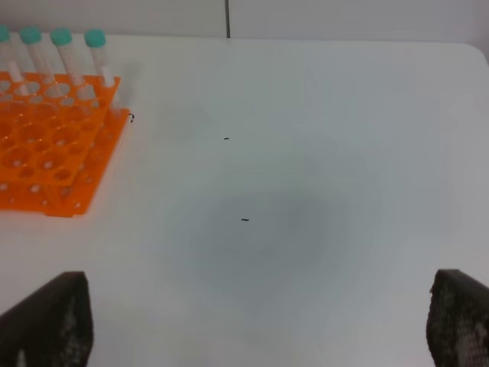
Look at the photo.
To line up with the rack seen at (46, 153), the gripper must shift left.
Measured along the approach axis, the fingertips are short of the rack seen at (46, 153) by 33.2 cm.
